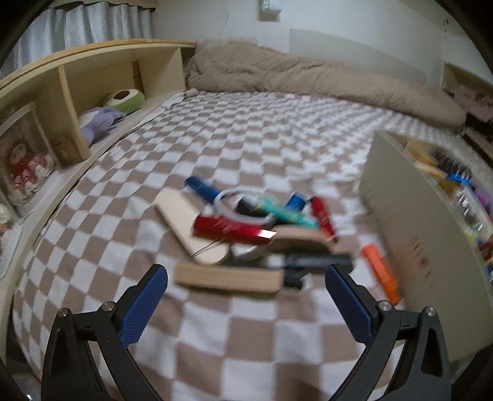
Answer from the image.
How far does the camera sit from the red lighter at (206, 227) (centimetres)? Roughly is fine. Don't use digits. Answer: Eighteen centimetres.
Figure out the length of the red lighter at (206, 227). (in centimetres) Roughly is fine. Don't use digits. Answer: Eight centimetres.
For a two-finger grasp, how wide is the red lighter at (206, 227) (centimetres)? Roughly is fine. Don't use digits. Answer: Two centimetres.
